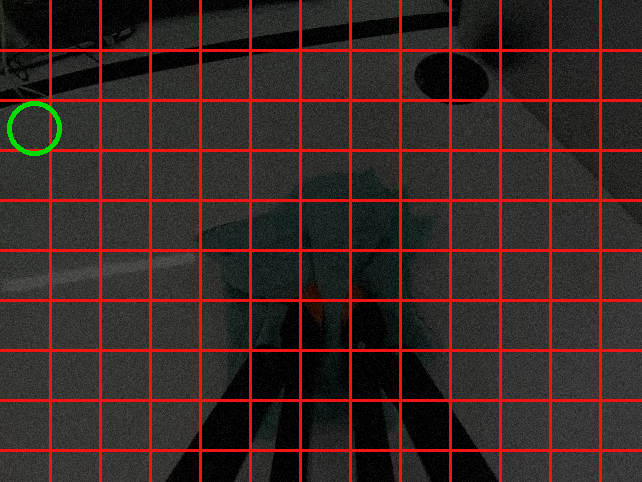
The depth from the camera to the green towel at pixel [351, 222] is 0.158 m.
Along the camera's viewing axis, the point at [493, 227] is 0.226 m out.
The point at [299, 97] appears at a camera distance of 0.283 m.
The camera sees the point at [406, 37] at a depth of 0.317 m.
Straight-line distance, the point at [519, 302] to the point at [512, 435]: 0.100 m.
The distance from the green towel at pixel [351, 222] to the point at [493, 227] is 0.156 m.
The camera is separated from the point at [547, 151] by 0.255 m.
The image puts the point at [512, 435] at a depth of 0.168 m.
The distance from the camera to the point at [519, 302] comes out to 0.202 m.
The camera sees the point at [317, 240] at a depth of 0.151 m.
